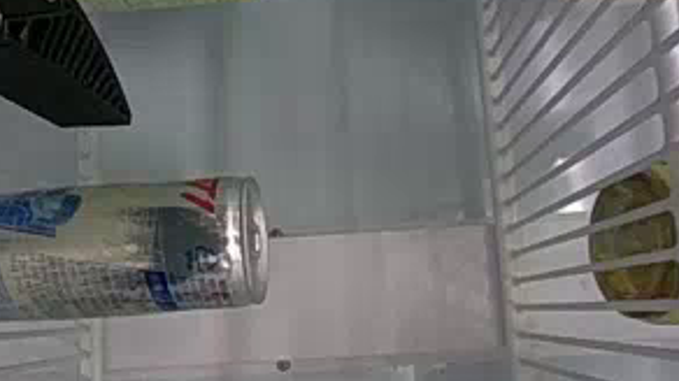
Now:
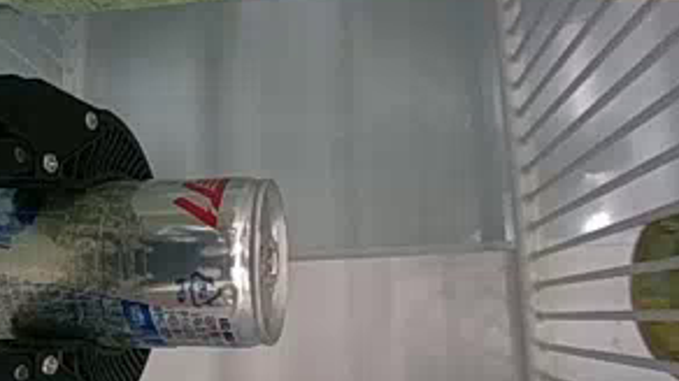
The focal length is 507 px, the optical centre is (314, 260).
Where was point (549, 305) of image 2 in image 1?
[524, 270]
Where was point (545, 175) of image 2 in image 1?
[518, 157]
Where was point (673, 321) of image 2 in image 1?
[620, 268]
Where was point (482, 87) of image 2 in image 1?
[463, 79]
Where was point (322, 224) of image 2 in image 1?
[320, 203]
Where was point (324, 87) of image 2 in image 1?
[320, 79]
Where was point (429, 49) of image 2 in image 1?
[415, 45]
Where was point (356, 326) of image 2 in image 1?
[353, 294]
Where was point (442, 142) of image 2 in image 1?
[428, 129]
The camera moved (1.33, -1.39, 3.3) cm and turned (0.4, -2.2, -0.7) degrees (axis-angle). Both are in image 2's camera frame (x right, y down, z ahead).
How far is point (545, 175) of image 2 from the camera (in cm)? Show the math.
Same point in image 1: (518, 157)
Lens distortion: small
Without the rotation = (518, 157) rotated by (-0.4, 2.2, 0.7) degrees = (542, 162)
Parallax in y = 162 - 175 = -13 px
Pixels from centre = 162 - 260 = -98 px
Depth = (focal length · move down - pixels from centre · move ahead) / parallax = (507 · (-1.39) - (-98) · 3.3) / (-13) = (-704.73 - (-323.4)) / (-13) = -381.33 / (-13) = 29.3 cm
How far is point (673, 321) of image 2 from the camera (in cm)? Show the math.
Same point in image 1: (620, 268)
Lens distortion: small
Without the rotation = (620, 268) rotated by (-0.4, 2.2, 0.7) degrees = (647, 276)
Parallax in y = 276 - 321 = -45 px
Pixels from centre = 276 - 260 = 16 px
Depth = (focal length · move down - pixels from centre · move ahead) / parallax = (507 · (-1.39) - 16 · 3.3) / (-45) = (-704.73 - 52.8) / (-45) = -757.53 / (-45) = 16.8 cm
